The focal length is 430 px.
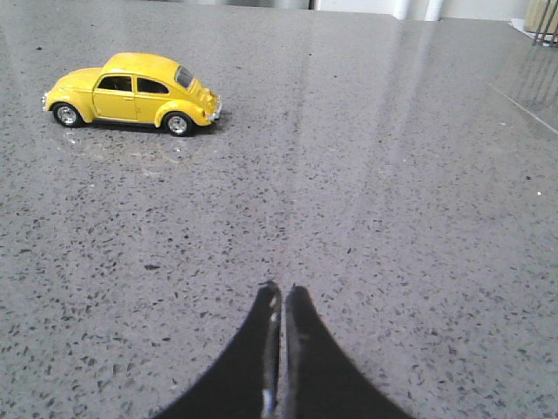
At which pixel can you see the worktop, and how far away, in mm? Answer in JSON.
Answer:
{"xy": [393, 202], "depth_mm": 240}

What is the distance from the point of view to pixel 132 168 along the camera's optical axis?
246mm

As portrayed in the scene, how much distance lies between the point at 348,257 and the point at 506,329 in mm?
69

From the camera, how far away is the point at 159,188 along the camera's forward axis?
0.764 ft

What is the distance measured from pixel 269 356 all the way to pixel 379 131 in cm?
25.5

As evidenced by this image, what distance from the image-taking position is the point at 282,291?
0.591 ft

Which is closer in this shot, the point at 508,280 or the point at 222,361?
the point at 222,361

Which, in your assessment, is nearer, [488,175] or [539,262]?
[539,262]

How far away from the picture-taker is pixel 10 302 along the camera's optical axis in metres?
0.164

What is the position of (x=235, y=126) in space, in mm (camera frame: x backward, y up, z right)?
(-300, 52, -33)

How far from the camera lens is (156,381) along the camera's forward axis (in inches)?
5.66

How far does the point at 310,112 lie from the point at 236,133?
0.069 metres

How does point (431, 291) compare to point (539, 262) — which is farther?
point (539, 262)

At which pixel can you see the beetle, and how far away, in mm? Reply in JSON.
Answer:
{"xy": [131, 93], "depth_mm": 268}

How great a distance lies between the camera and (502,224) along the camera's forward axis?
0.757 ft

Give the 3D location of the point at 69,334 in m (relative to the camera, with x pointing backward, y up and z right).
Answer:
(-0.155, -0.048, -0.077)

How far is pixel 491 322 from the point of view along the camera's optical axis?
176 millimetres

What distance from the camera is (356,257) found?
0.657 ft

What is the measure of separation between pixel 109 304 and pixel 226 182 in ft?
0.320
